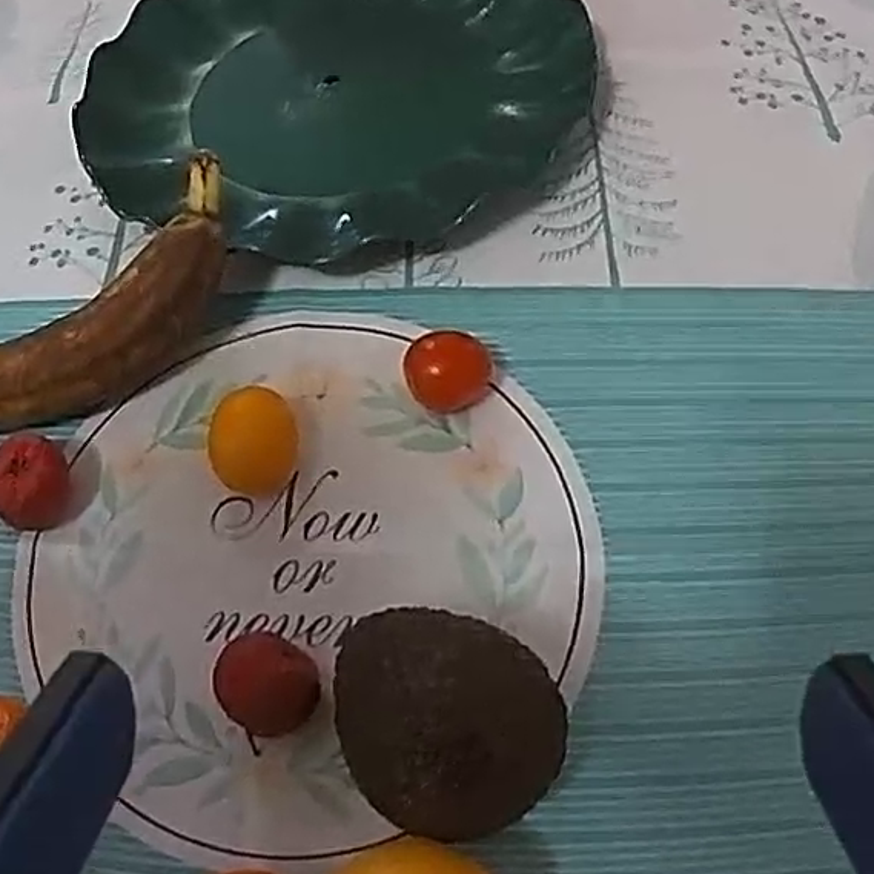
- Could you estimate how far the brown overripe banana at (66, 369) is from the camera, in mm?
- 317 mm
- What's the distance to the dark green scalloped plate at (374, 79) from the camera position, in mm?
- 423 mm
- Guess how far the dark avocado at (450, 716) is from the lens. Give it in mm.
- 229 mm
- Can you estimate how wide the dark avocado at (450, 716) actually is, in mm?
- 61 mm
